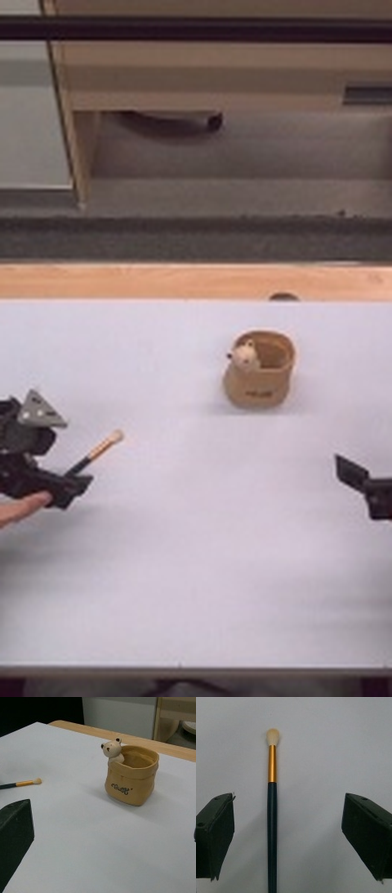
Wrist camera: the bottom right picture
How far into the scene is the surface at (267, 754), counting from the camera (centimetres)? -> Around 16.0 centimetres.
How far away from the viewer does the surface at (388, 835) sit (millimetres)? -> Around 72 millimetres.
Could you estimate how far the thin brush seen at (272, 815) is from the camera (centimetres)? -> Around 14.0 centimetres.
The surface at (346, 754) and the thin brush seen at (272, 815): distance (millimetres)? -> Around 87 millimetres.
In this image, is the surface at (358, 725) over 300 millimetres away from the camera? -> No.
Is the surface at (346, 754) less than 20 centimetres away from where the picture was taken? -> Yes.
